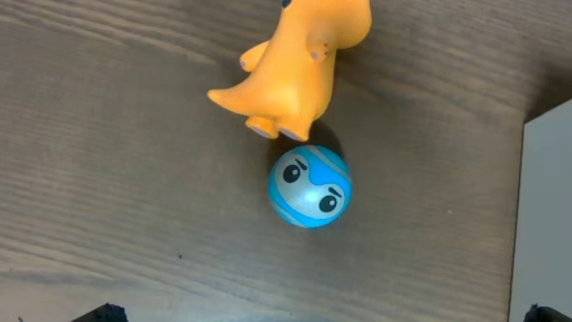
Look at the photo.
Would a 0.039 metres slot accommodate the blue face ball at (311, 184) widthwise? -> nope
